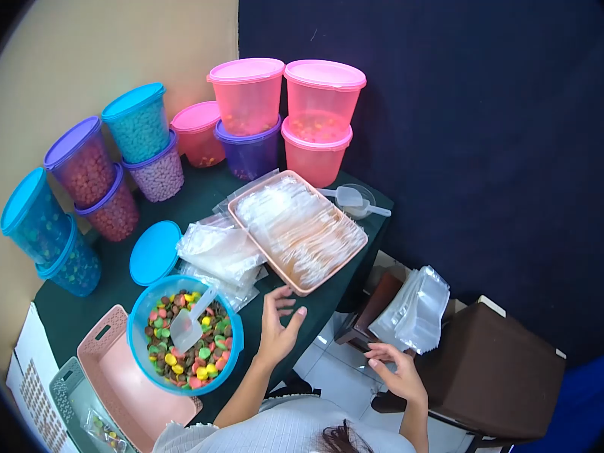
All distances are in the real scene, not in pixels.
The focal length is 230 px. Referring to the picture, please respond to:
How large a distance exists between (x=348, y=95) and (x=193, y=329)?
0.600 m

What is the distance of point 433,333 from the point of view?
2.018 feet

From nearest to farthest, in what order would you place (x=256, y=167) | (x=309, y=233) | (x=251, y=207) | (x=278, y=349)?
1. (x=278, y=349)
2. (x=309, y=233)
3. (x=251, y=207)
4. (x=256, y=167)

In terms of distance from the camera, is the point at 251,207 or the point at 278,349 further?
the point at 251,207

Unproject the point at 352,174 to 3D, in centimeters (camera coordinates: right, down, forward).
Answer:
(18.3, -18.7, 80.9)

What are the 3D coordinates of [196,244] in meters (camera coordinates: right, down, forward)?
(-0.255, 0.045, 0.517)

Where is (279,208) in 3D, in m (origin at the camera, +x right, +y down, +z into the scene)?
(-0.059, -0.046, 0.601)

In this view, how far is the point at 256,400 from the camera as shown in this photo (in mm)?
283

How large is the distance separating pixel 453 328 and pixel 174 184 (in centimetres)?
116.1

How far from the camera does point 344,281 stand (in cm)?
56.5

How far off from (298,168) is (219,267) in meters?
0.401

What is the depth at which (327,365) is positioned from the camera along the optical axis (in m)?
1.046

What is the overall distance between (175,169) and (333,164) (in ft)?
1.703

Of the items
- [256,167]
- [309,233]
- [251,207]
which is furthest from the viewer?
[256,167]

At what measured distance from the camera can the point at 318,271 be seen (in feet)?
1.582

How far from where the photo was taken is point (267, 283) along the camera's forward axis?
1.843ft

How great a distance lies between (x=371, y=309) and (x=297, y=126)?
729 mm

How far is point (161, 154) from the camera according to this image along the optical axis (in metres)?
0.574

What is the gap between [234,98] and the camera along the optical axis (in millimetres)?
581

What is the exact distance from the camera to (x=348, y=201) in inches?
26.04

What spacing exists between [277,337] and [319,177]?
1.799ft

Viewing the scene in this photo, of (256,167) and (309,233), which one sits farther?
(256,167)
